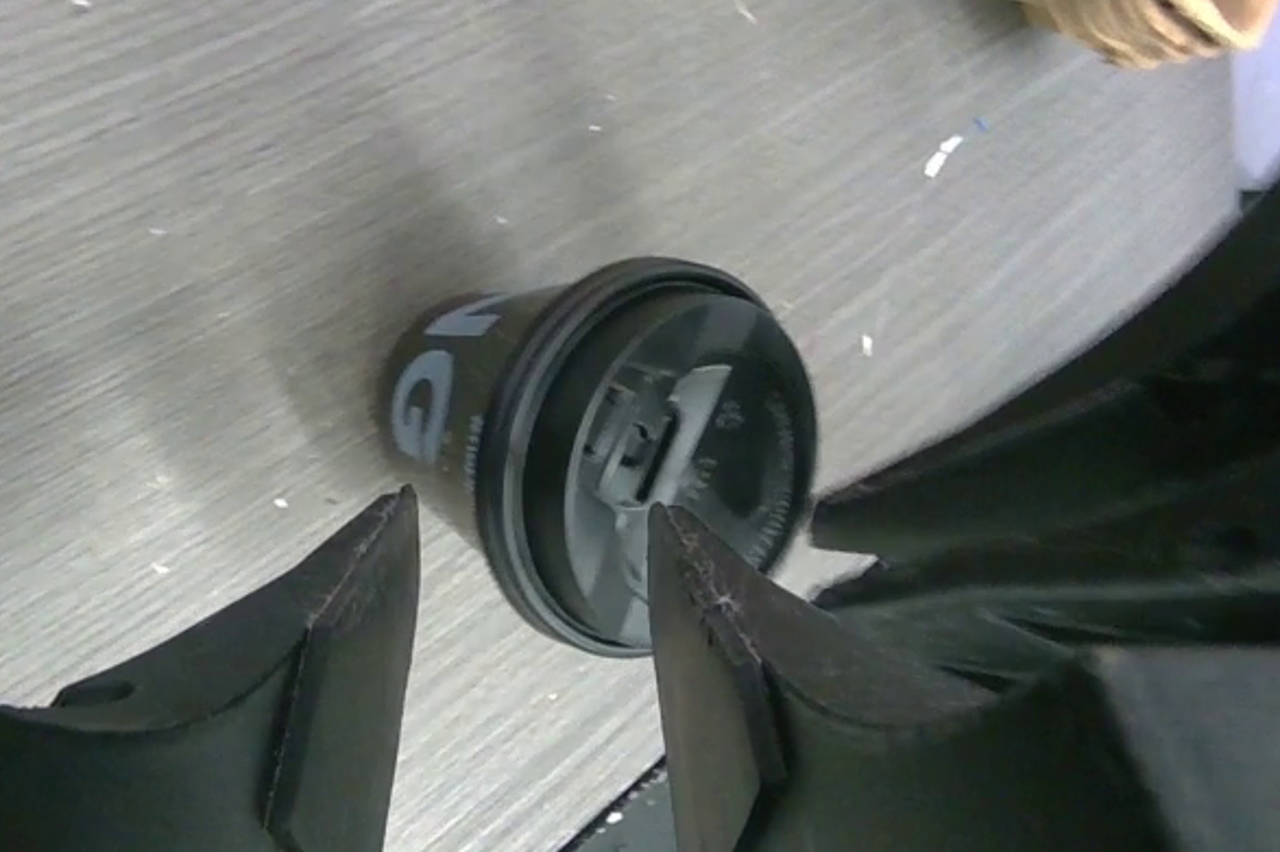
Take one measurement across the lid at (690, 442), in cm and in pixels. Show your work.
True size ~ 7.4 cm
Opposite edges: (530, 548), (803, 368)
Size in the image = sqrt((803 - 530)**2 + (548 - 368)**2) = 327 px
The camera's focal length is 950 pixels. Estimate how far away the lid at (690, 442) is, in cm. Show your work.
Distance from the camera = focal length * true size / size in the image = 950 * 7.4 / 327 = 21.5 cm
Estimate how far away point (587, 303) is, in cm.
20.2
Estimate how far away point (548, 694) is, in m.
0.326
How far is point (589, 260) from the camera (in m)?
0.305
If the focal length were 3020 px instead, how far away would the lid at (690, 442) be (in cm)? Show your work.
Distance from the camera = focal length * true size / size in the image = 3020 * 7.4 / 327 = 68.3 cm
